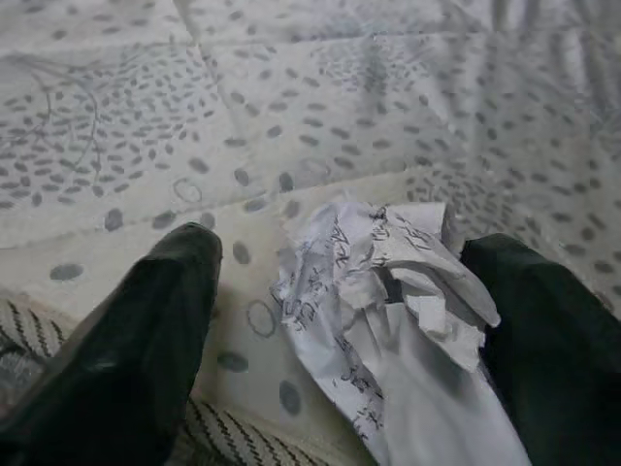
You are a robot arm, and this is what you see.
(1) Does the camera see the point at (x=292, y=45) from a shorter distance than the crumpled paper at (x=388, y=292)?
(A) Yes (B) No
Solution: (B) No
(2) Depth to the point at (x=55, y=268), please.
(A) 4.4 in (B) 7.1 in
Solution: (A) 4.4 in
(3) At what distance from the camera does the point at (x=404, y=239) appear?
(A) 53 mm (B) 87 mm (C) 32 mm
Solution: (B) 87 mm
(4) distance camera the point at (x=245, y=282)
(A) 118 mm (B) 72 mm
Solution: (A) 118 mm
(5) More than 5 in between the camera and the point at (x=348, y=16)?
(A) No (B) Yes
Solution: (B) Yes
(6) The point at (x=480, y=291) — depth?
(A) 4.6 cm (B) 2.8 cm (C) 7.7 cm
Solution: (C) 7.7 cm
